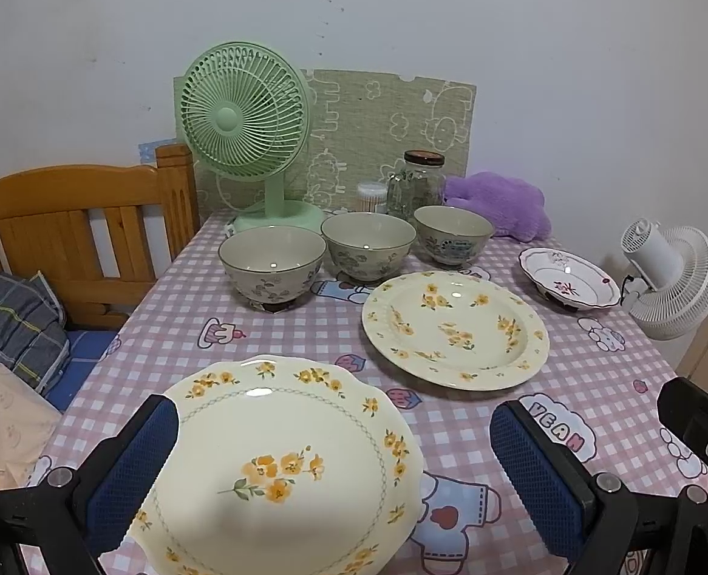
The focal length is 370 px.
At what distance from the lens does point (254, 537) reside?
19.8 cm

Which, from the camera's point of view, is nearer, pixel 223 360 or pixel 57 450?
pixel 57 450

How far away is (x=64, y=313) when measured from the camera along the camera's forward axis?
0.777 meters

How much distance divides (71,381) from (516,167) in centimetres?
107.4

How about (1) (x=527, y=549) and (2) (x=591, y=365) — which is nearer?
(1) (x=527, y=549)

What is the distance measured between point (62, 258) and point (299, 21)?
0.797 meters

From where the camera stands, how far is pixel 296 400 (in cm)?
30.0

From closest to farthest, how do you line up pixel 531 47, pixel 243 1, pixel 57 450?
pixel 57 450, pixel 243 1, pixel 531 47

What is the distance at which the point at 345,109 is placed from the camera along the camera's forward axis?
647mm

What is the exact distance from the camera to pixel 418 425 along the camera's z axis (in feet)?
0.991

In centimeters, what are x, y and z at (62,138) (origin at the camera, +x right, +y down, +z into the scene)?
(-66.2, -34.9, 61.2)

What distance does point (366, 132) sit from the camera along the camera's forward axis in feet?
2.202

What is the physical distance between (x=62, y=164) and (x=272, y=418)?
81.4 cm

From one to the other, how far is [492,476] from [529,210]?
54.3cm

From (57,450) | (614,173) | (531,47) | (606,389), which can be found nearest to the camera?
(57,450)

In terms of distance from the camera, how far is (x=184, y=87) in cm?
44.7

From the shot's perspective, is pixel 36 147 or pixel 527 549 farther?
pixel 36 147

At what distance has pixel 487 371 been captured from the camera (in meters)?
0.317

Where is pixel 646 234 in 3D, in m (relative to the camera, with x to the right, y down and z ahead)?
(0.619, -0.113, 0.602)

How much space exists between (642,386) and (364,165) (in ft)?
1.987

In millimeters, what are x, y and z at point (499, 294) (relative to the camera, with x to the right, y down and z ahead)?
(178, 9, 434)

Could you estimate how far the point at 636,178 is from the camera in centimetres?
70.7

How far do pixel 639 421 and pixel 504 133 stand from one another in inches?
23.18
